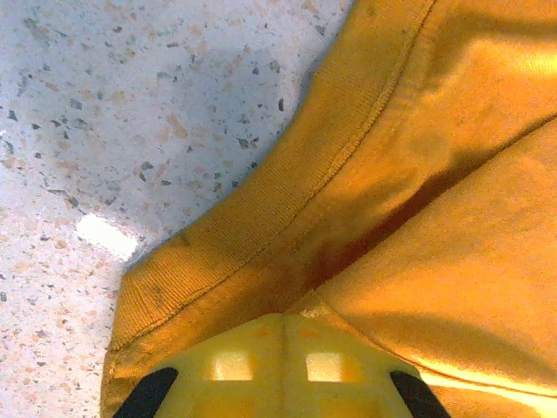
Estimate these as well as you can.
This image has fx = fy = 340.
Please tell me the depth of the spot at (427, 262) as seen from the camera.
Roughly 4.4 in.
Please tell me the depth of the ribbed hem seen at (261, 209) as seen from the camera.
Roughly 4.1 in.
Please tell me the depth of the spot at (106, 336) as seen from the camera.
Roughly 4.5 in.
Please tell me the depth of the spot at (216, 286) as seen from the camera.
Roughly 4.3 in.
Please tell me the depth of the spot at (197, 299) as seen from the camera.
Roughly 4.3 in.
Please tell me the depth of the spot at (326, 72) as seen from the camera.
Roughly 3.8 in.
